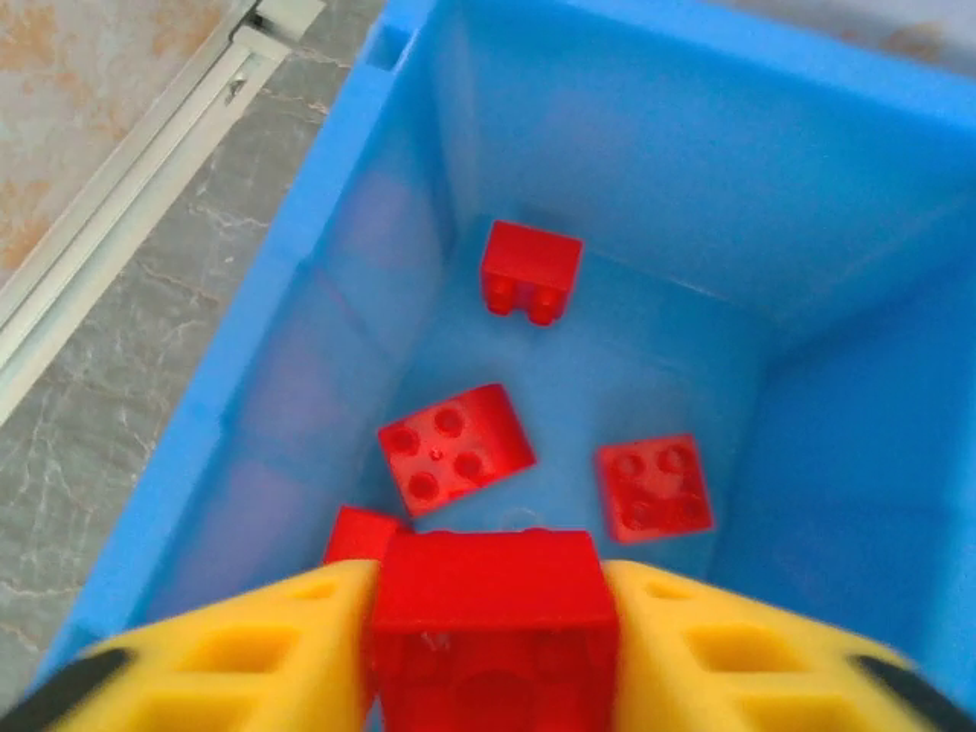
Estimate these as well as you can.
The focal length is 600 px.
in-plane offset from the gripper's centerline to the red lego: Right 1 mm, up 12 mm.
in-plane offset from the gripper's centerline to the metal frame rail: Left 153 mm, up 25 mm.
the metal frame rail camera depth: 259 mm.
